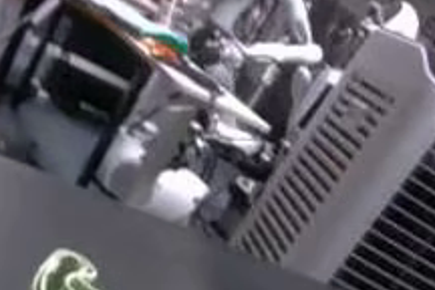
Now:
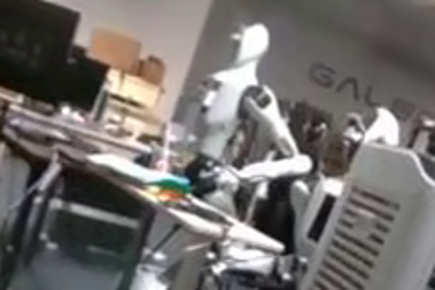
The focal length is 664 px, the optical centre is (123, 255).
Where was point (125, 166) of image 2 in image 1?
[126, 12]
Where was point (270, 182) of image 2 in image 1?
[276, 66]
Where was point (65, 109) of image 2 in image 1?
out of view
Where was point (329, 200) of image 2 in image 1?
[327, 88]
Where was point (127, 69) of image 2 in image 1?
out of view
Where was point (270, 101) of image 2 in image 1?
out of view
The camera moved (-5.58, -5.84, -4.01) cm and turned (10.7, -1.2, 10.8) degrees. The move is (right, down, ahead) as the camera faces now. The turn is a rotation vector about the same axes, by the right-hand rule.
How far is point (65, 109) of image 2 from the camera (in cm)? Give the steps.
Same point in image 1: out of view, so can't triangulate
Depth by eye: about 411.0 cm
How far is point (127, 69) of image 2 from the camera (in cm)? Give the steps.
Same point in image 1: out of view, so can't triangulate
Depth by eye: about 705.0 cm
